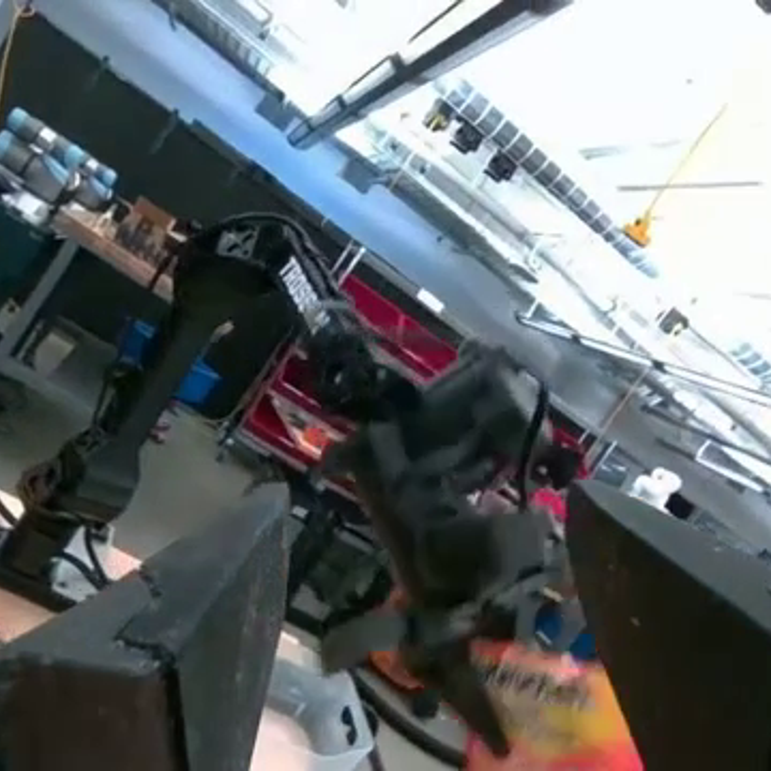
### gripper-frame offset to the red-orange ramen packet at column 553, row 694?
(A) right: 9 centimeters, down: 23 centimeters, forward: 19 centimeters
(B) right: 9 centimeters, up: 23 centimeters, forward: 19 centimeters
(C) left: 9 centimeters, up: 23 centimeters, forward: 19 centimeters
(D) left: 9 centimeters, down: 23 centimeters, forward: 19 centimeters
A

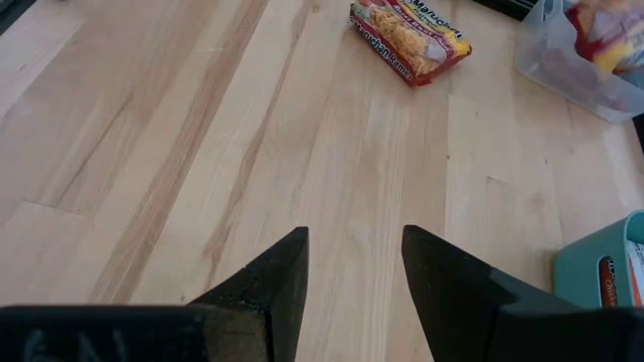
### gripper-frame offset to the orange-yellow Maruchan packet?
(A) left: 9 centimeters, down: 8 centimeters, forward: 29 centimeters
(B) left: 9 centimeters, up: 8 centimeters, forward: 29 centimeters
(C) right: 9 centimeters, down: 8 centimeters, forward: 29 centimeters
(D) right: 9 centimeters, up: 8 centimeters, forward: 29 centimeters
D

